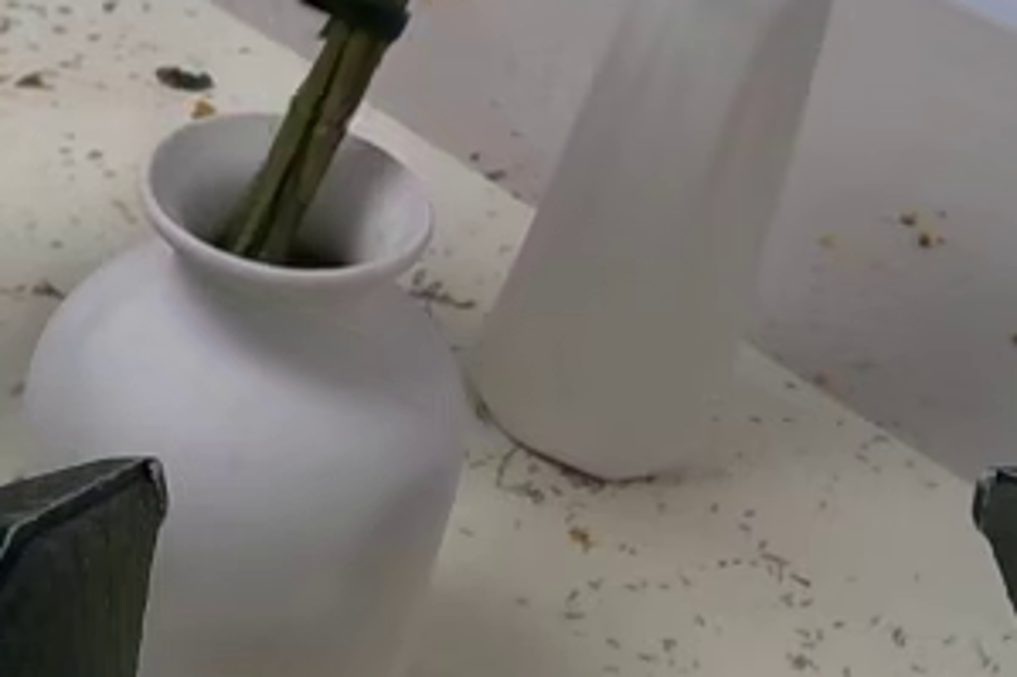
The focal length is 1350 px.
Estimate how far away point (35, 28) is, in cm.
51.3
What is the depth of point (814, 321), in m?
0.481
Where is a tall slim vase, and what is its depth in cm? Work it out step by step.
Pixel: (603, 365)
Edge pixels: (559, 169), (763, 245)
Span in pixels = sqrt((763 - 559)^2 + (245 - 169)^2) = 218 px
Real span ≈ 5.9 cm
Depth = focal length * real span / span in pixels = 1350 * 5.9 / 218 = 36.5 cm
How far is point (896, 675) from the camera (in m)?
0.361
